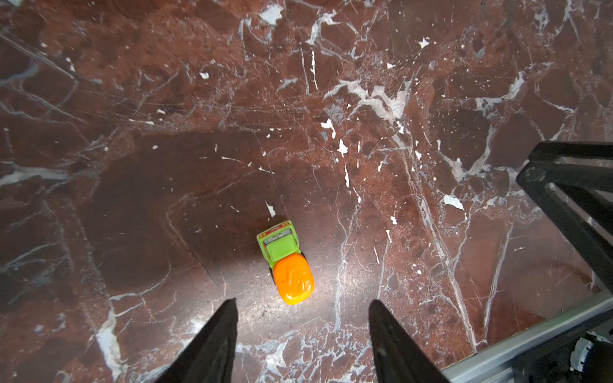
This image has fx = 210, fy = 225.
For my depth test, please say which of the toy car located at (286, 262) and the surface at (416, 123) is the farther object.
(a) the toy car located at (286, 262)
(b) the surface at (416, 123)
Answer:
(b)
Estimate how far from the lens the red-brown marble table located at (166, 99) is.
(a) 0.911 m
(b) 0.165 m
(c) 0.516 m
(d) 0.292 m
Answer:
(b)
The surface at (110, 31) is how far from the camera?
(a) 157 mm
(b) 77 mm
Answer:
(a)
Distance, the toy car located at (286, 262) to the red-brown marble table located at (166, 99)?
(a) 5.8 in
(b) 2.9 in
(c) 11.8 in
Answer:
(a)
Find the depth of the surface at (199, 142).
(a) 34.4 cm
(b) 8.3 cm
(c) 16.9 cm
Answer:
(c)
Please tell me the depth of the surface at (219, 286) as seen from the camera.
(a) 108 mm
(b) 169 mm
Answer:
(b)
